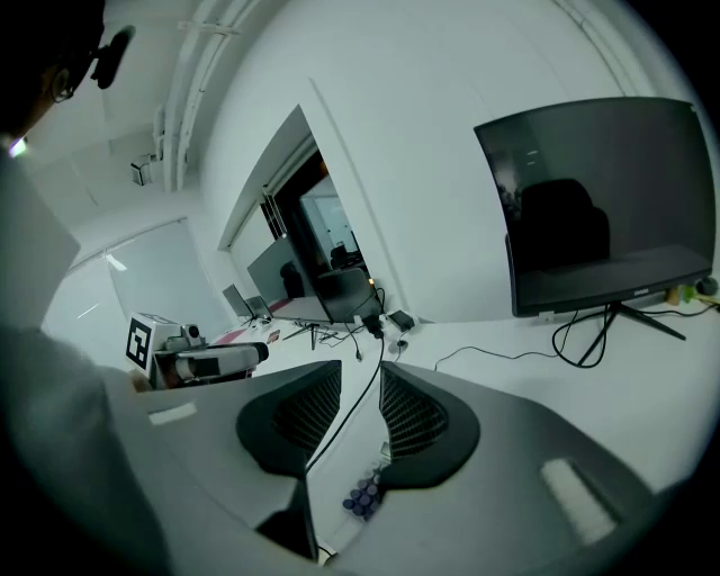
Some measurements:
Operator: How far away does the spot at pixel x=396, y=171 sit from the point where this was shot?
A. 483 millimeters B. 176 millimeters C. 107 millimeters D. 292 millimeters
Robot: A.
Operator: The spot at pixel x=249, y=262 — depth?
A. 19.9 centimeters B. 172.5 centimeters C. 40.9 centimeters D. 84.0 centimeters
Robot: B.
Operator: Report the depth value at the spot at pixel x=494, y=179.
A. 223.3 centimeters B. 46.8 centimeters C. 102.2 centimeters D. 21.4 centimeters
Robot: D.
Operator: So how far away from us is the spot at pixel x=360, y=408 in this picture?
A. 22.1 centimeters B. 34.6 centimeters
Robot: B.
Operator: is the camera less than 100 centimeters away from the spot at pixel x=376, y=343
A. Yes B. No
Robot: A.
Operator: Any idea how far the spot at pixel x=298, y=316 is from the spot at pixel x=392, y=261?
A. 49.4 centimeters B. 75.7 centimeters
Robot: A.
